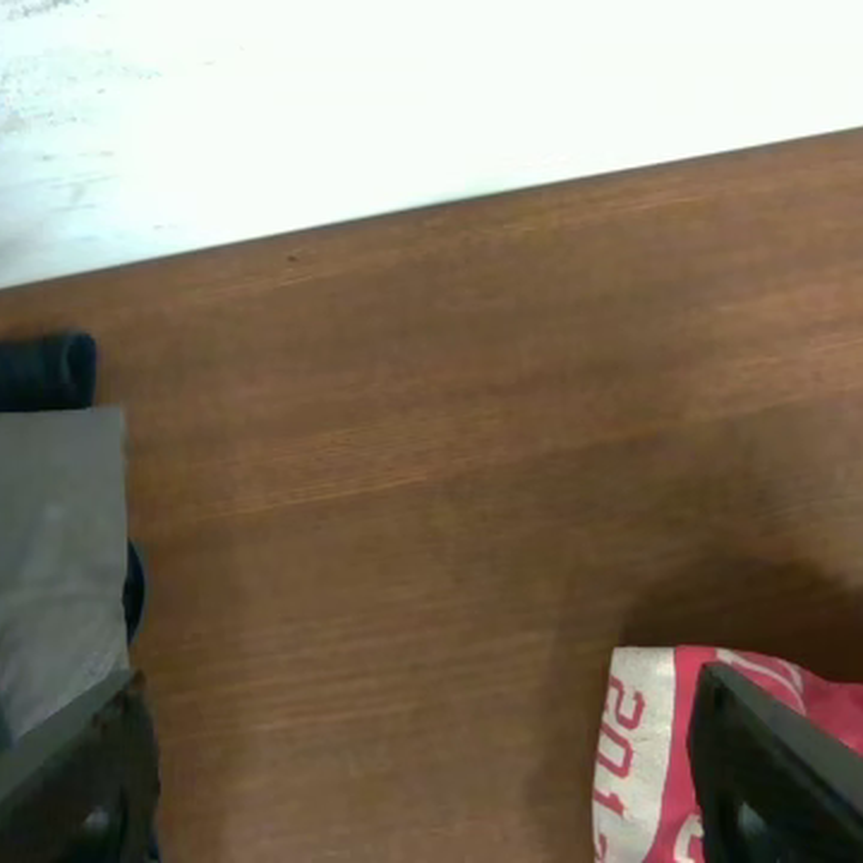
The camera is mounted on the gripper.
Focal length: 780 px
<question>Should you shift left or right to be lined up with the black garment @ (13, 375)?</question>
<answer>left</answer>
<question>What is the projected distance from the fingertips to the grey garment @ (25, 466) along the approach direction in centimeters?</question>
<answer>20.7 cm</answer>
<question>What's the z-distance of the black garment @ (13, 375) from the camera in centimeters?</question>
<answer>38.6 cm</answer>
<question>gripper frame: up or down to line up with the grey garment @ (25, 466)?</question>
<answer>down</answer>
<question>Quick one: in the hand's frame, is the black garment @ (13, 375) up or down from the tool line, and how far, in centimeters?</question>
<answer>down 7.2 cm</answer>
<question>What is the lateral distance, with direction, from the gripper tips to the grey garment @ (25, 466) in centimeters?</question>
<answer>left 16.5 cm</answer>
